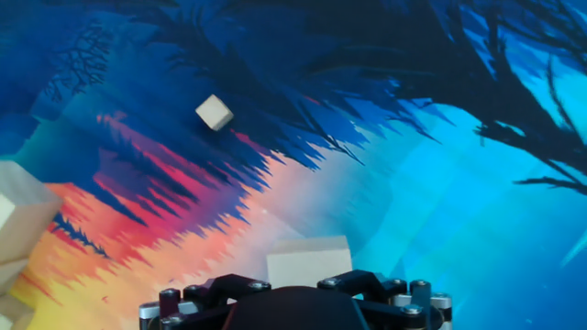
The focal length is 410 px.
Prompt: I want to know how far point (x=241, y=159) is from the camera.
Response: ~356 mm

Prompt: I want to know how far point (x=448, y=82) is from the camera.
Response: ~346 mm

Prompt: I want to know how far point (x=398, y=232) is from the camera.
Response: ~349 mm

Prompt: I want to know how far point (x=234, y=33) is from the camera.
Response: ~356 mm

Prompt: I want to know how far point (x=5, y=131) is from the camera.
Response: ~367 mm

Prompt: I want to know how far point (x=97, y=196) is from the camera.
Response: ~363 mm

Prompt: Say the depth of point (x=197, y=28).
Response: ~357 mm

